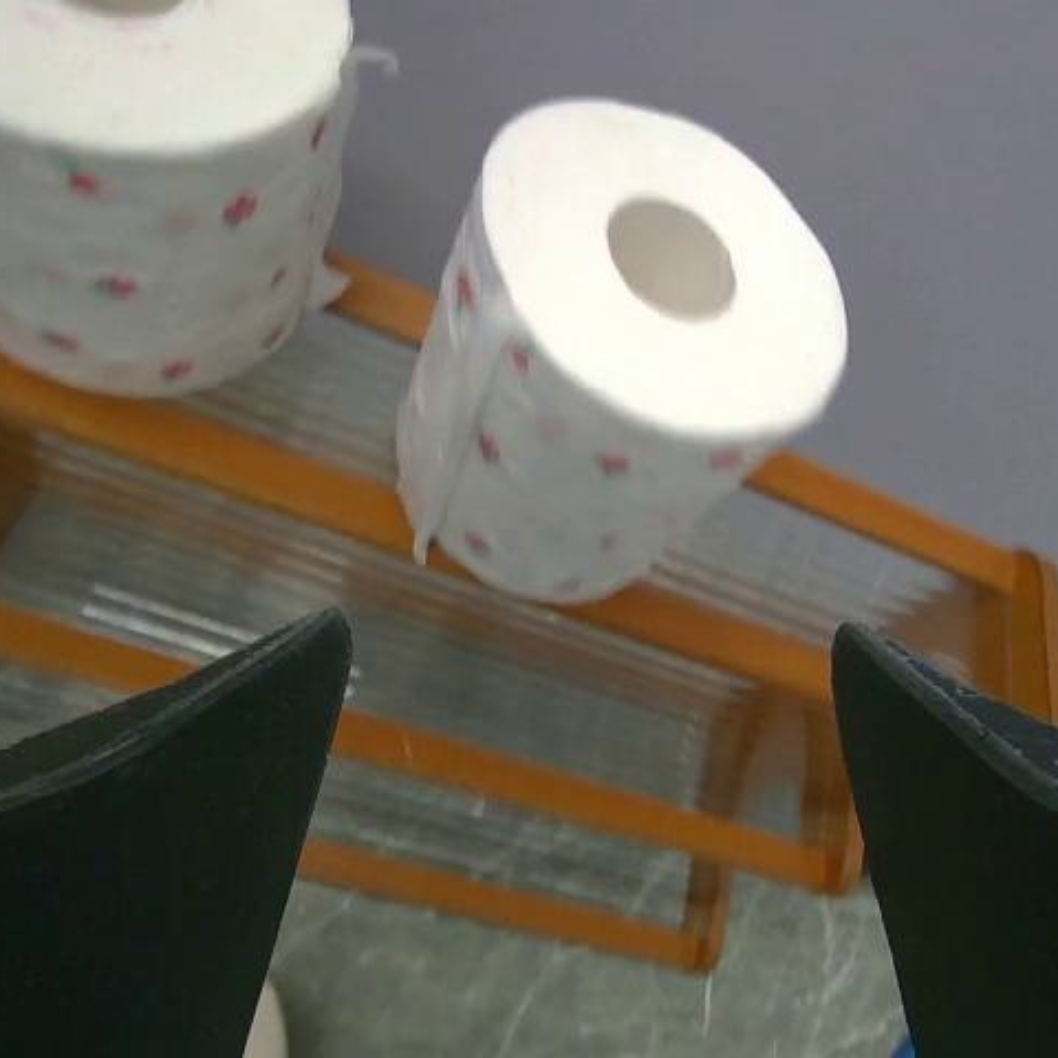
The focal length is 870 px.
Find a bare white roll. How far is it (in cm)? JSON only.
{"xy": [635, 331], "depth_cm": 21.0}
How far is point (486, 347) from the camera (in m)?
0.212
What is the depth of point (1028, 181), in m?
0.410
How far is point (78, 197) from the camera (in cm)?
19.1
